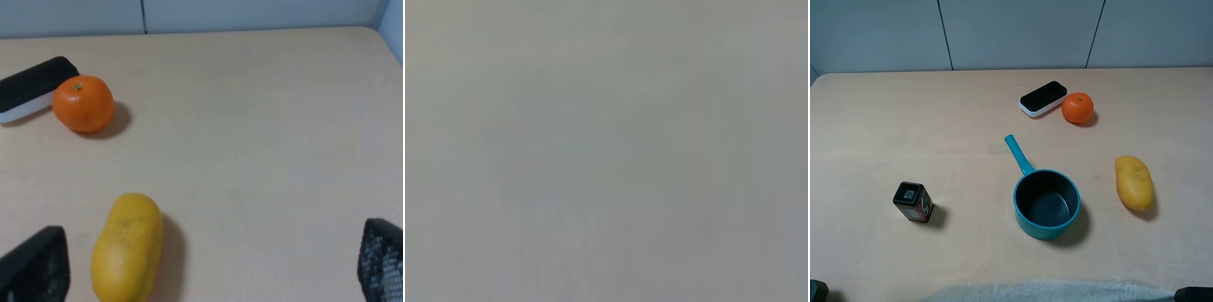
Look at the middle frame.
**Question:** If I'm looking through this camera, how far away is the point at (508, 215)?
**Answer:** approximately 37.0 centimeters

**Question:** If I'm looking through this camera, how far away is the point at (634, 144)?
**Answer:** approximately 38.4 centimeters

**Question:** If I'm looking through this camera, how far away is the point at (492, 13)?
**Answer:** approximately 43.9 centimeters

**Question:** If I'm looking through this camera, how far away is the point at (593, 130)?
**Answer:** approximately 39.1 centimeters

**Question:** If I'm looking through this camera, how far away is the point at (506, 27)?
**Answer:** approximately 43.3 centimeters

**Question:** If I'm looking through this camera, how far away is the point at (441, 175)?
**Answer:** approximately 38.7 centimeters

